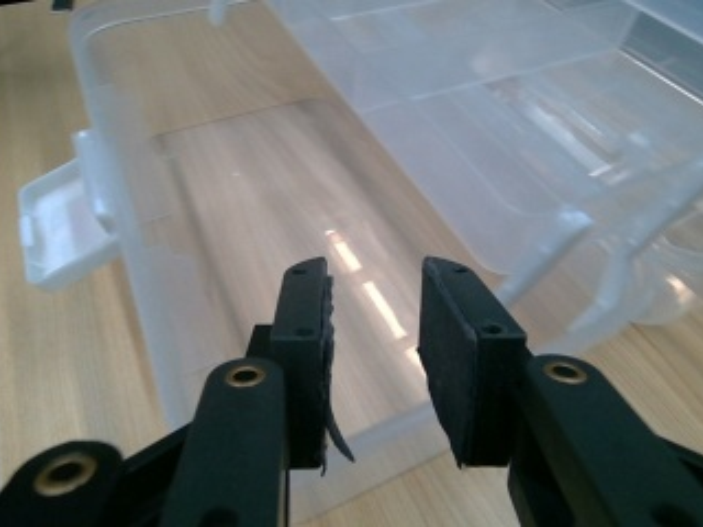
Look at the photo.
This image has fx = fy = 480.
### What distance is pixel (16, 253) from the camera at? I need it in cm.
29.6

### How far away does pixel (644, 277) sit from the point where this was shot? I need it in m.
0.299

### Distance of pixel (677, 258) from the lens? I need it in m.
0.305

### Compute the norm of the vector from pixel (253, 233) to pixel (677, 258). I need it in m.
0.271

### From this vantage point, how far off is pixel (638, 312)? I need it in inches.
11.4

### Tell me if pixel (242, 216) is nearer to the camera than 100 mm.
No

